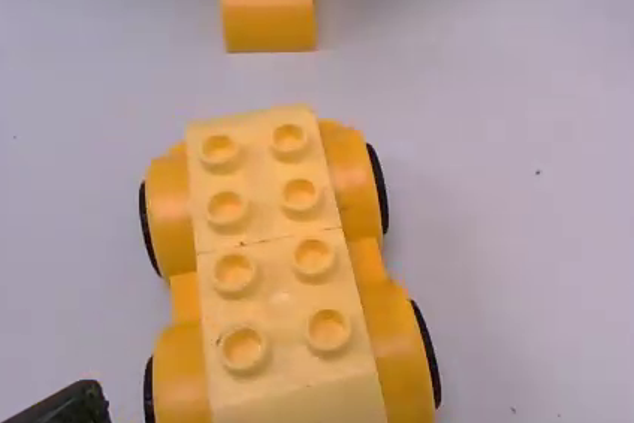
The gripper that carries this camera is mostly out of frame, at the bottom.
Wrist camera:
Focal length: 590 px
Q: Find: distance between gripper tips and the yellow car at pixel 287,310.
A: 31 mm
